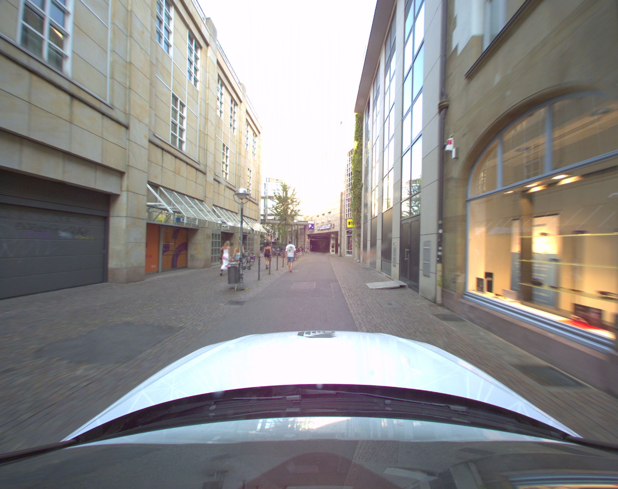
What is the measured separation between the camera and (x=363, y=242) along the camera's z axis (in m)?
17.8

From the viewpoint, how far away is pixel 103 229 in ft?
26.5

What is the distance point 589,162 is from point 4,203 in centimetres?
1113

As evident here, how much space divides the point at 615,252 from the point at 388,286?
5.79 metres

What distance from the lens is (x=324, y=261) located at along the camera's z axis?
21.3 m

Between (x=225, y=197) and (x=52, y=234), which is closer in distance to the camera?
(x=52, y=234)

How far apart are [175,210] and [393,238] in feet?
32.4

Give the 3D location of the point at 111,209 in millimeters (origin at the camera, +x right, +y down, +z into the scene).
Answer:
(-7143, -1158, 8168)

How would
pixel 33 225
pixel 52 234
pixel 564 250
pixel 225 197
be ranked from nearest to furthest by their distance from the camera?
pixel 564 250, pixel 33 225, pixel 52 234, pixel 225 197

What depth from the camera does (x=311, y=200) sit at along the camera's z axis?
134 ft

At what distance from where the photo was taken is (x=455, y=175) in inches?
212

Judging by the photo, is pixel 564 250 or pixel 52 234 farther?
pixel 52 234

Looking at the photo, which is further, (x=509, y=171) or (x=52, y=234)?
(x=52, y=234)

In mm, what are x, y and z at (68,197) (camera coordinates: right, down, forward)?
(-7238, -1325, 6836)

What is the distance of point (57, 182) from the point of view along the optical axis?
21.4ft

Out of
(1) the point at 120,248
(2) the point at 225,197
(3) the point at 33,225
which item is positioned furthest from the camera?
(2) the point at 225,197

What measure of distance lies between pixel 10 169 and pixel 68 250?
246cm

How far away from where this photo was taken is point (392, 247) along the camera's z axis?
387 inches

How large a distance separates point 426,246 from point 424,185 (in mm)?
1793

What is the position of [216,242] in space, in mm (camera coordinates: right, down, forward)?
(-6519, -34, 15629)

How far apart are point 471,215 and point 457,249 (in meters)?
0.83

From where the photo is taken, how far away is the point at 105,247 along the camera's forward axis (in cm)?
821

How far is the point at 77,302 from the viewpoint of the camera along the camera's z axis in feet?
18.9
